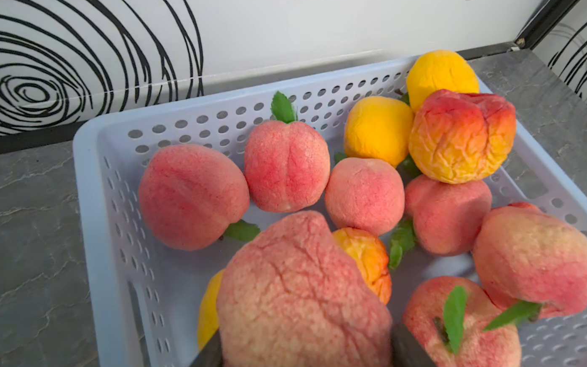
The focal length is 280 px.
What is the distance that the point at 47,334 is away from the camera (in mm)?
199

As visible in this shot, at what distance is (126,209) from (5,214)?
4.42 inches

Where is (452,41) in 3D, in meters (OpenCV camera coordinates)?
(0.272, -0.225, 0.458)

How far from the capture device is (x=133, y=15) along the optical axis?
25.1 centimetres

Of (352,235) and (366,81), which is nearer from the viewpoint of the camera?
(352,235)

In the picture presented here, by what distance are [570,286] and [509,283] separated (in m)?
0.03

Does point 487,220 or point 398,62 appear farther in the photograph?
point 398,62

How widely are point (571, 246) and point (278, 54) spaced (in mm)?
315

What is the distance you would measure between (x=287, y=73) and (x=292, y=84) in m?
0.15

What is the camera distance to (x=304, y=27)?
12.86 inches

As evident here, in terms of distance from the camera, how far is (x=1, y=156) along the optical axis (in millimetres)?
248

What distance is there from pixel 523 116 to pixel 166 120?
1.535 feet

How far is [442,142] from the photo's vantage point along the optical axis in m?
0.19

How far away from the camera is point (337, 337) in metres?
0.08

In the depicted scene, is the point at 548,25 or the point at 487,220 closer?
the point at 487,220

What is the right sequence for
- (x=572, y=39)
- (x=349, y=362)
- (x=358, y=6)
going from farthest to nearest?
(x=572, y=39), (x=358, y=6), (x=349, y=362)

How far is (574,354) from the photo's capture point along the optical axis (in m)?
0.18

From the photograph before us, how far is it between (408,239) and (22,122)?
36.4 cm

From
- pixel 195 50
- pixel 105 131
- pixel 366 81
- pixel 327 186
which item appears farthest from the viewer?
pixel 195 50

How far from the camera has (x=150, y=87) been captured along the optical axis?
12.04 inches

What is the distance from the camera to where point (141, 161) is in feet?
0.71

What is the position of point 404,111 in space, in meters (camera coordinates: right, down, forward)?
(0.101, -0.061, 0.249)

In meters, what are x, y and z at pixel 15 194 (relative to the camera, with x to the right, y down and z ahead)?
(-0.217, 0.008, 0.236)
